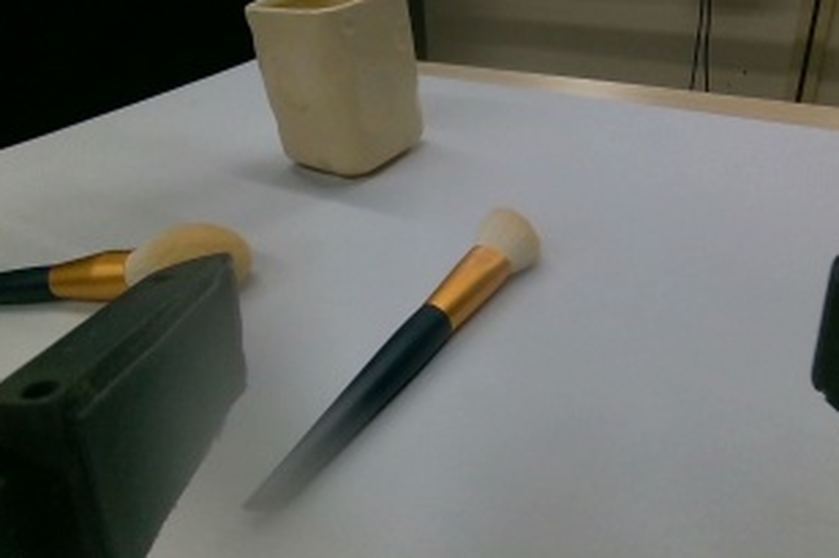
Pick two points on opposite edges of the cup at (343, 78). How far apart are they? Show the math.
Real size ≈ 9.6 cm
Endpoints: (267, 91), (414, 67)
Size in pixels = √((414 − 267)² + (91 − 67)²) = 149 px
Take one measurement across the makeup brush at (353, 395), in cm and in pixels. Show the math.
Real size ≈ 16.4 cm
Endpoints: (244, 505), (527, 222)
Size in pixels = √((527 − 244)² + (505 − 222)²) = 400 px
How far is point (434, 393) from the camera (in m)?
0.225
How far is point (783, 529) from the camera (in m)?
0.168
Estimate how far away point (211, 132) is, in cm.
49.2
